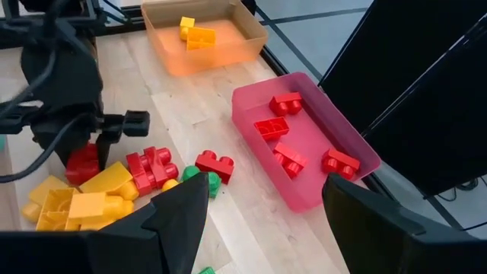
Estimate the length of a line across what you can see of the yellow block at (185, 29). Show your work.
True size: about 6.0 cm
Opposite edges: (183, 40), (188, 17)
Apparent size = sqrt((188 - 183)^2 + (40 - 17)^2) = 24 px
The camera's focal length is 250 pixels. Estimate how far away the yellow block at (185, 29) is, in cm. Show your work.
Distance from the camera = focal length * true size / apparent size = 250 * 6.0 / 24 = 62.5 cm
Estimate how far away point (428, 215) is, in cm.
145.8
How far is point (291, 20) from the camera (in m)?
2.396
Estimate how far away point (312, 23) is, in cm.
244.0
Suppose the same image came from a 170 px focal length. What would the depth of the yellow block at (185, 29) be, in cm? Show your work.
Distance from the camera = focal length * true size / apparent size = 170 * 6.0 / 24 = 42.5 cm
